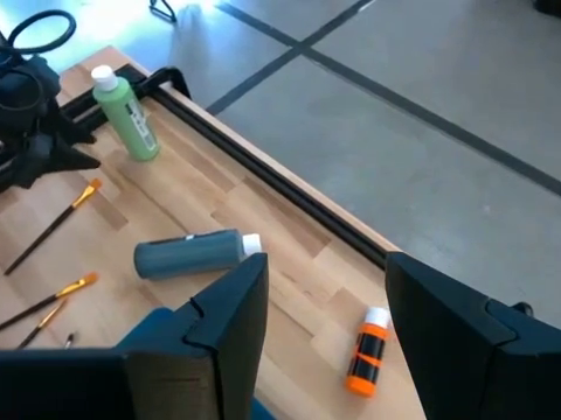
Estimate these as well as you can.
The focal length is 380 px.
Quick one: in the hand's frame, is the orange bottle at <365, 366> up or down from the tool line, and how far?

You'd move 26.3 centimetres down.

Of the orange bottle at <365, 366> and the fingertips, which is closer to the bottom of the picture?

The orange bottle at <365, 366> is nearer the bottom of the picture than the fingertips.

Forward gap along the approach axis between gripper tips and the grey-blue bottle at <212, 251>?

34.3 centimetres along the approach axis.

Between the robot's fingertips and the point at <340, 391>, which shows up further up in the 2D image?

The robot's fingertips are further up in the 2D image.

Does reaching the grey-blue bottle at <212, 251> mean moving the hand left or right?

Easy: left.

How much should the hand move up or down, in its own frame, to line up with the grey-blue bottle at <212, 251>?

Move 17.1 centimetres down.

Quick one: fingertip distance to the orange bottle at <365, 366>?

Roughly 36.1 centimetres.

